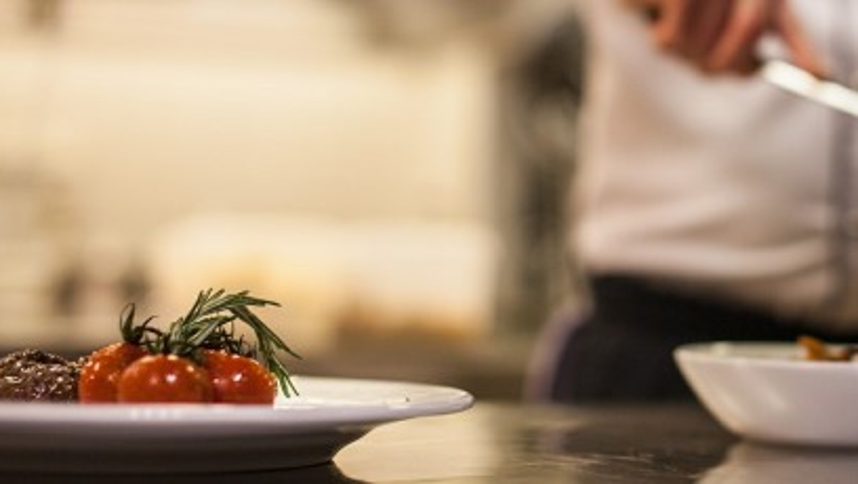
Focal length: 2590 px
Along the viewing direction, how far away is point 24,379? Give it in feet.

4.0 feet

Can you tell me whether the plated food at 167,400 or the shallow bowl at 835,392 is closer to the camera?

the plated food

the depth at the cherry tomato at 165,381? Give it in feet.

3.8 feet

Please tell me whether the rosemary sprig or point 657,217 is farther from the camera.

point 657,217

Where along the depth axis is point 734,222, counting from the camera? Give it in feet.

6.3 feet

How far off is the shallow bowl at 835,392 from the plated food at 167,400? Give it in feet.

1.2 feet

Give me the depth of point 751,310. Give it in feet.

6.4 feet

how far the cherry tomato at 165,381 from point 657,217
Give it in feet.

2.6 feet

